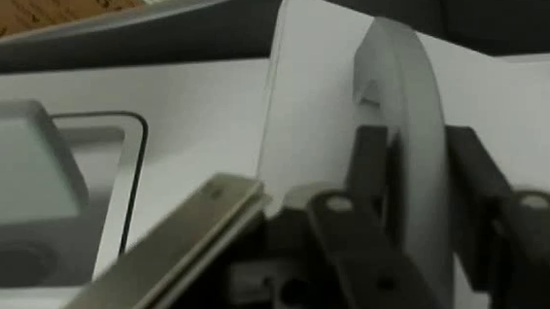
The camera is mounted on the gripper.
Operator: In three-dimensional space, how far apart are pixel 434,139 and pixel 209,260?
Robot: approx. 3 inches
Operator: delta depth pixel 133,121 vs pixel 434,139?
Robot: approx. 9 inches
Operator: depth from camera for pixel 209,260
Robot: approx. 4 inches
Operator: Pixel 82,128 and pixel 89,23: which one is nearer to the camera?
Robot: pixel 82,128
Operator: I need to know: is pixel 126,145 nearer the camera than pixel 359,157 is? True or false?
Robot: false
